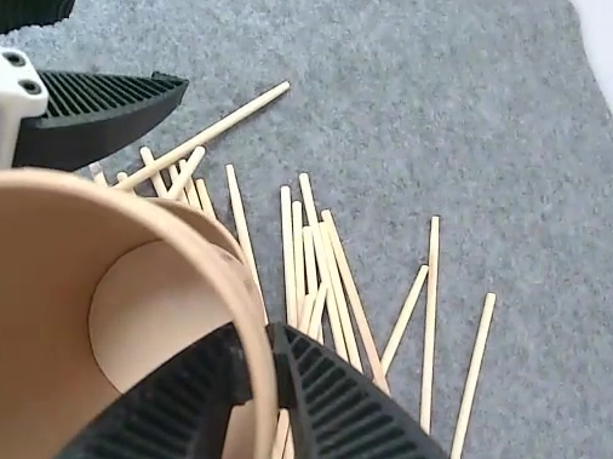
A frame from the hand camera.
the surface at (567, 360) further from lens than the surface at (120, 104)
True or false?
True.
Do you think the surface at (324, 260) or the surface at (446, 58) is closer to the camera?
The surface at (324, 260).
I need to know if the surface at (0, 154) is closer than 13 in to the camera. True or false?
True.
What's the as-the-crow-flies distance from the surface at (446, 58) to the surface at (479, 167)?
3.2 in.
